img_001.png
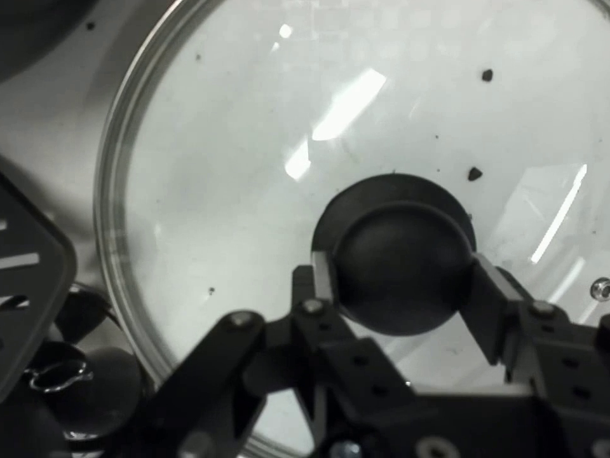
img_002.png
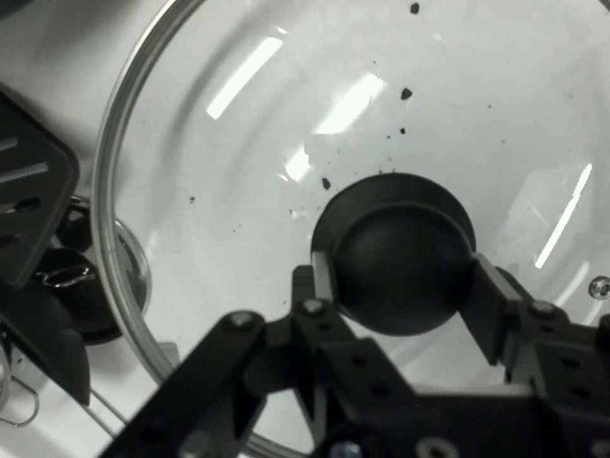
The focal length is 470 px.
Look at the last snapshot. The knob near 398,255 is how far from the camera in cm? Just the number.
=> 16.1
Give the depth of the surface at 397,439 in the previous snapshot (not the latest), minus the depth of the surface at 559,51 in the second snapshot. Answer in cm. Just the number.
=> -15.3
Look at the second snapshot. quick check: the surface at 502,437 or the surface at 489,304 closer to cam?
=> surface at 502,437
